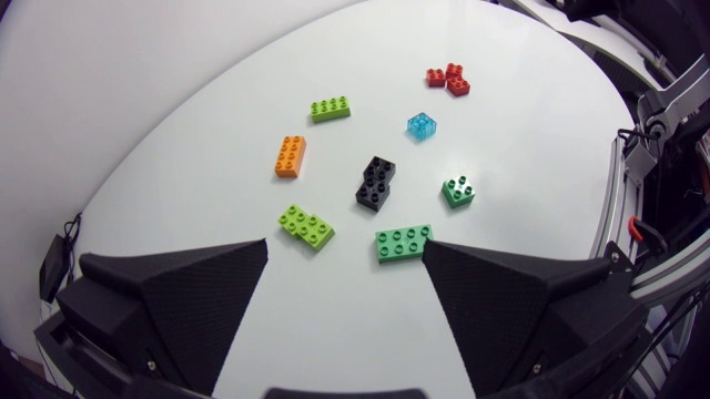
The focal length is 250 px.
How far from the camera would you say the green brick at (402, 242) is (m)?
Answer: 0.263 metres
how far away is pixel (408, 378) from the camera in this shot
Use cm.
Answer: 19.6 centimetres
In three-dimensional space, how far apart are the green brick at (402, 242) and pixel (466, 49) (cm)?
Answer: 48.9 centimetres
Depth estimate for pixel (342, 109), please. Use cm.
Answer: 39.6 centimetres
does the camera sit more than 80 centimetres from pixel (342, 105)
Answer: no
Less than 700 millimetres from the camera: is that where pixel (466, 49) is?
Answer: yes
